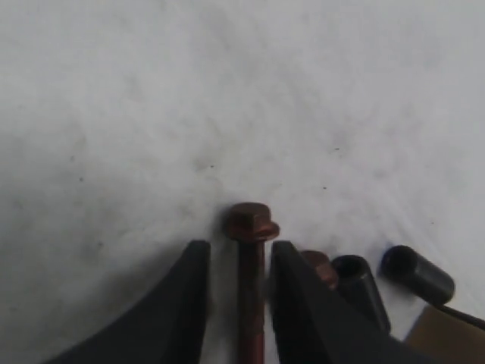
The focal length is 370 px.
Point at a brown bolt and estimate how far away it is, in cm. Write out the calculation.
Position in the image: (317, 259)
Edges: (310, 250), (337, 284)
Size in pixels = sqrt((337 - 310)**2 + (284 - 250)**2) = 43 px
Physical size ~ 1.6 cm
Depth = focal length * physical size / size in pixels = 370 * 1.6 / 43 = 13.8 cm
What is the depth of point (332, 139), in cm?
15.4
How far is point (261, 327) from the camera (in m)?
0.127
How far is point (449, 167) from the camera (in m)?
0.193
